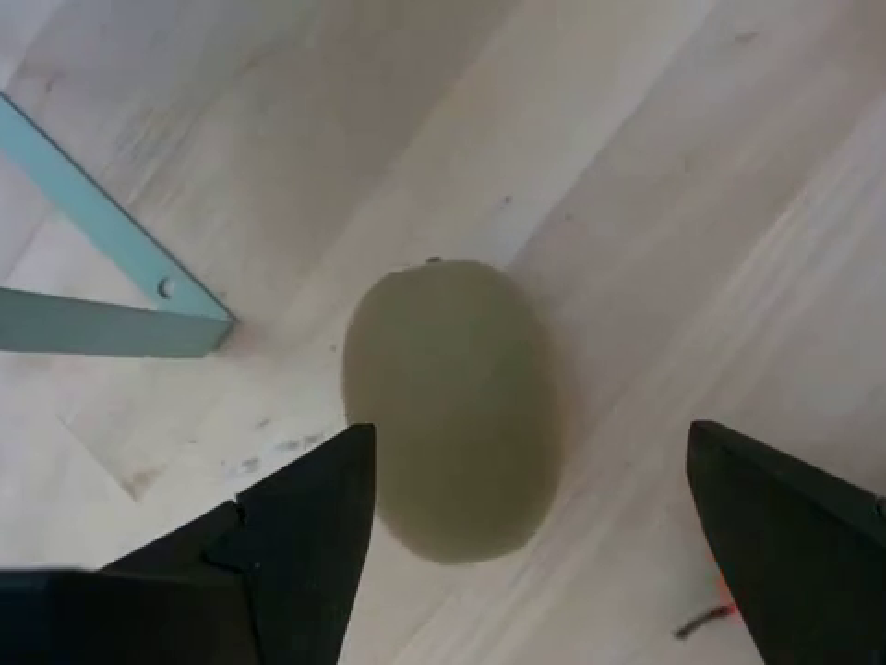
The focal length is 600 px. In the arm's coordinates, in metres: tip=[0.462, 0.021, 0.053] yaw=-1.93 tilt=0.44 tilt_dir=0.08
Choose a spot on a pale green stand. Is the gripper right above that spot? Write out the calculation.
Pale green stand: at (45, 314)
Where the gripper would land: (548, 419)
Offset right in the picture ≈ -0.099 m
Offset up in the picture ≈ 0.025 m
Picture right, in the arm's axes = (cos(yaw), sin(yaw)) = (cos(-1.93), sin(-1.93)) = (-0.352, -0.936)
Picture up, in the arm's axes = (-sin(yaw), cos(yaw)) = (0.936, -0.352)
Move = offset right × picture right + offset up × picture up = -0.099 × (-0.352, -0.936) + 0.025 × (0.936, -0.352) = (0.058, 0.084) m
Target = tip + move = (0.462, 0.021) + (0.058, 0.084) = (0.520, 0.105) m
Length of the move = √(0.058² + 0.084²) = 0.102 m
Lined up (within 0.02 m)? 0.102 ≥ 0.02, so no
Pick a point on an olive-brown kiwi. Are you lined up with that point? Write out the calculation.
Olive-brown kiwi: at (449, 407)
Where the gripper would land: (548, 419)
Offset right in the picture ≈ -0.025 m
Offset up in the picture ≈ 0.004 m
Picture right, in the arm's axes = (cos(yaw), sin(yaw)) = (cos(-1.93), sin(-1.93)) = (-0.352, -0.936)
Picture up, in the arm's axes = (-sin(yaw), cos(yaw)) = (0.936, -0.352)
Move = offset right × picture right + offset up × picture up = -0.025 × (-0.352, -0.936) + 0.004 × (0.936, -0.352) = (0.013, 0.022) m
Target = tip + move = (0.462, 0.021) + (0.013, 0.022) = (0.475, 0.043) m
Length of the move = √(0.013² + 0.022²) = 0.026 m
Lined up (within 0.02 m)? 0.026 ≥ 0.02, so no
